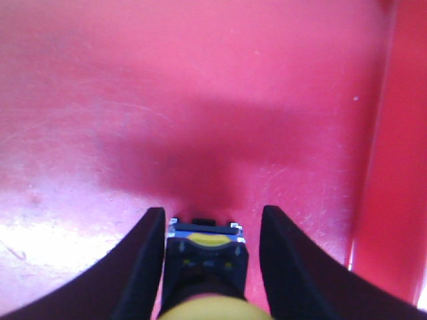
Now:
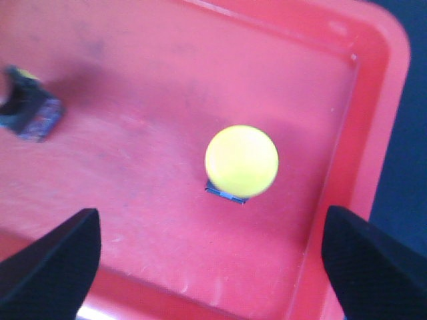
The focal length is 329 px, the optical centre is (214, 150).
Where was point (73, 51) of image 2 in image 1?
out of view
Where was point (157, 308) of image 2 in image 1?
out of view
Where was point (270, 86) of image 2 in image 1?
[238, 63]
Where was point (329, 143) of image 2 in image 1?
[354, 142]
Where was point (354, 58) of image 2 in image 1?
out of view
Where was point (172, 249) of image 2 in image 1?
out of view
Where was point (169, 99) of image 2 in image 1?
[70, 126]
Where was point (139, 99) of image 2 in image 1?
[20, 139]
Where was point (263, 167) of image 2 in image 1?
out of view
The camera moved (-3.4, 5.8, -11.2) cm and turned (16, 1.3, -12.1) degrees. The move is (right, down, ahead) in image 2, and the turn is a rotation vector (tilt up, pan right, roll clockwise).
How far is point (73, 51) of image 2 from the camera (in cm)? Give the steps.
Same point in image 1: out of view, so can't triangulate
Depth ≈ 26.6 cm
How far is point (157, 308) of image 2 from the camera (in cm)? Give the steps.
Same point in image 1: out of view, so can't triangulate
Depth ≈ 21.9 cm
